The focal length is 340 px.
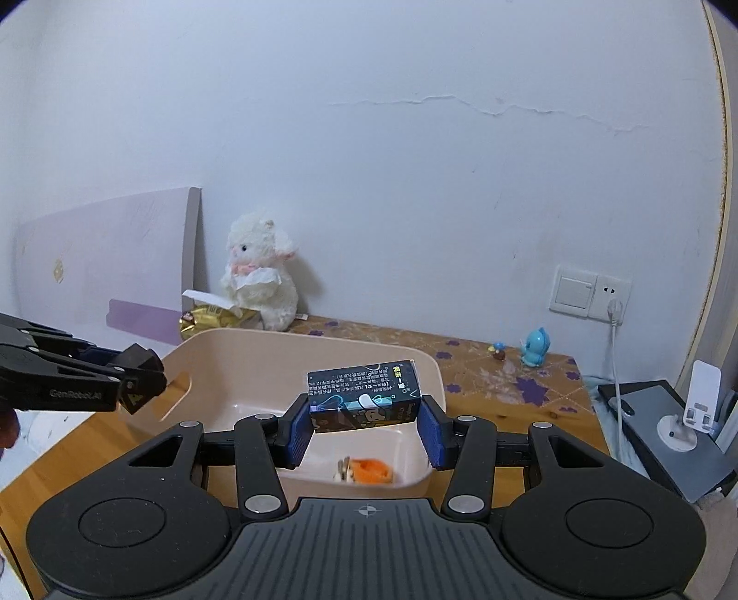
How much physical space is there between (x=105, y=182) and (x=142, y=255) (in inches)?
14.72

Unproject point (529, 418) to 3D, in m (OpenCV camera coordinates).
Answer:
(0.240, 0.138, 0.452)

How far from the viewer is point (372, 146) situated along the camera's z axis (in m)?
0.589

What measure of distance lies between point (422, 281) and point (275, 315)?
0.966 ft

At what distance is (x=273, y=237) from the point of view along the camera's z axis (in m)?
0.630

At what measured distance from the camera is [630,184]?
46.6cm

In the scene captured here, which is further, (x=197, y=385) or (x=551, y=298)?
(x=551, y=298)

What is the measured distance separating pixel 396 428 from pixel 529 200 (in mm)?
456

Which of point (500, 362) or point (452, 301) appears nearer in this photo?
point (500, 362)

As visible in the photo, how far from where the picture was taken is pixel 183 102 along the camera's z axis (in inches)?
25.31

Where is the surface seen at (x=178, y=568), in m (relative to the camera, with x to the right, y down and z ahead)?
(-0.028, 0.037, 0.037)

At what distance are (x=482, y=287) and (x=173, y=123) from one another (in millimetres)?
842

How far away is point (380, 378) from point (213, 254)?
774 millimetres

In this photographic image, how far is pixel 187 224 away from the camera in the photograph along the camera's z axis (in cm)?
71.2

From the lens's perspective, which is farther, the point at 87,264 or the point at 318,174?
the point at 87,264

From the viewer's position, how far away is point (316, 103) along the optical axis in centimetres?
58.0

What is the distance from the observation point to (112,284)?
0.815 meters

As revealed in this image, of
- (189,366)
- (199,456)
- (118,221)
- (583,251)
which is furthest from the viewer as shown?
(118,221)

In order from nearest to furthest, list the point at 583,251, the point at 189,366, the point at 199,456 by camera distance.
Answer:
1. the point at 199,456
2. the point at 189,366
3. the point at 583,251

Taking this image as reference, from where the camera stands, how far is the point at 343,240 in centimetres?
68.0

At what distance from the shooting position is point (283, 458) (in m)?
0.096

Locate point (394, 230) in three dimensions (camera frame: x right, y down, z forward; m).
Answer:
(0.054, -0.180, 0.643)

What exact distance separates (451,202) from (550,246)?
0.204 metres
